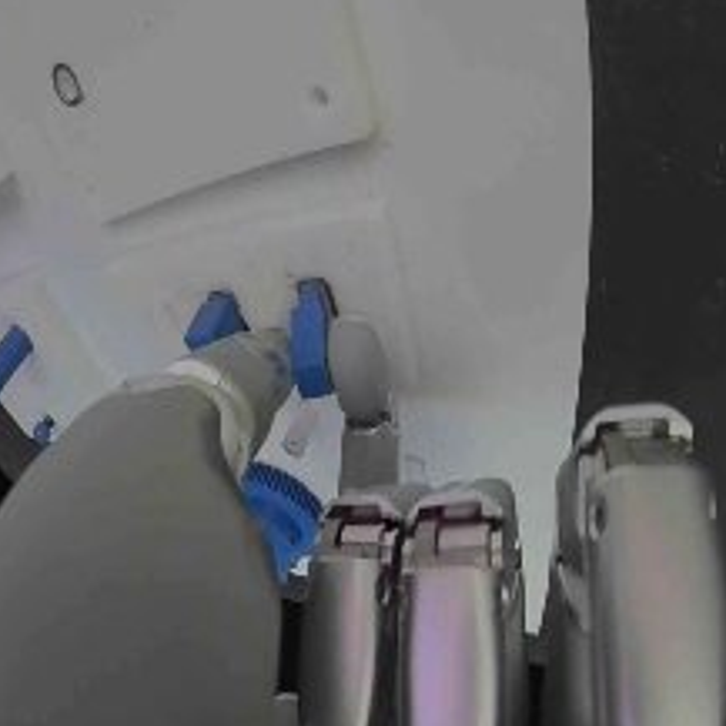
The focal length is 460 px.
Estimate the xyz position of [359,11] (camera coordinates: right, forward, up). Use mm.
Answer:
(1, 94, 65)

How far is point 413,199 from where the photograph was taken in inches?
4.65

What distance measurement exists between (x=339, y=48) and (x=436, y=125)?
2.7cm

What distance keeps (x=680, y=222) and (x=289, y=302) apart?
0.372 ft

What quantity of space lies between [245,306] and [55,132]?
83mm

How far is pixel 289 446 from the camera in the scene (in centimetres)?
17.2

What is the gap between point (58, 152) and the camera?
0.128 meters

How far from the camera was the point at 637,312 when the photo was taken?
0.119 m

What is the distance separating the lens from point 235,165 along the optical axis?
11.7 cm

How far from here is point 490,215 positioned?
0.115 m

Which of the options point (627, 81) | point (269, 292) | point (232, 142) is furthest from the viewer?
point (269, 292)

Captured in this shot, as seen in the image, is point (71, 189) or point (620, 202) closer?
point (620, 202)

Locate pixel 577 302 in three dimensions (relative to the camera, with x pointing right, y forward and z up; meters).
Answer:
(0.060, 0.121, 0.015)

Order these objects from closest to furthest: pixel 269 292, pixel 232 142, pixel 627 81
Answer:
pixel 627 81 → pixel 232 142 → pixel 269 292

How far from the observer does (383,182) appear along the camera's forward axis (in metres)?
0.118

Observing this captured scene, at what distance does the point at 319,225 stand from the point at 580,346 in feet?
0.264

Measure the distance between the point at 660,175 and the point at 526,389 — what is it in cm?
6.7

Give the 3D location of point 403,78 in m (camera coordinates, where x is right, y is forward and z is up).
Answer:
(0.011, 0.101, 0.054)

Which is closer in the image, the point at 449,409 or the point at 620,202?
the point at 620,202

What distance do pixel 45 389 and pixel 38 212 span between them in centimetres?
11.2

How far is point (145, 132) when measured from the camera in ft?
0.383

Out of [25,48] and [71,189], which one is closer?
[25,48]

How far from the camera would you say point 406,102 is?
104mm
